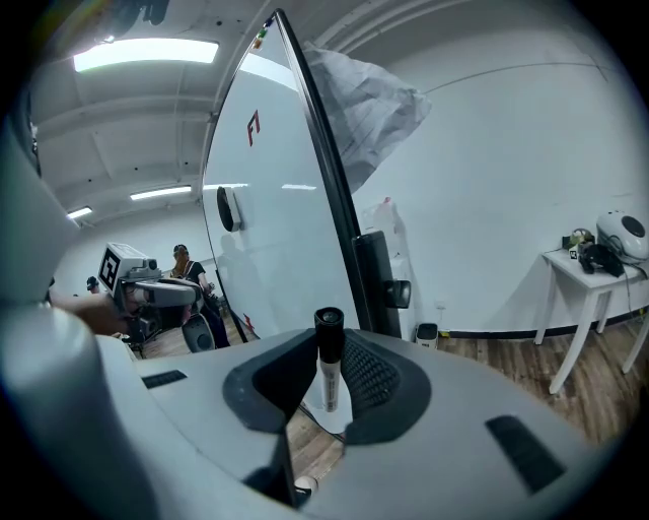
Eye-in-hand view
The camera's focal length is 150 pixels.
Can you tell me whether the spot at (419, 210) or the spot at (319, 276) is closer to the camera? the spot at (319, 276)
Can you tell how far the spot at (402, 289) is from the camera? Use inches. approximately 4.8 inches
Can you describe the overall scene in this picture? This is a wide, fisheye view of an indoor room with pale walls and bright ceiling lights. Gripper jaws are in the foreground, with a large framed board standing behind them. People and equipment are visible on the left, and a small table with items on it stands to the right.
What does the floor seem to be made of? The floor seems to be made of wood or wood-look planks.
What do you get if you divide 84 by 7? Dividing 84 by 7 gives 12.
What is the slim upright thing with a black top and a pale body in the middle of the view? It looks like a marker with a black cap.
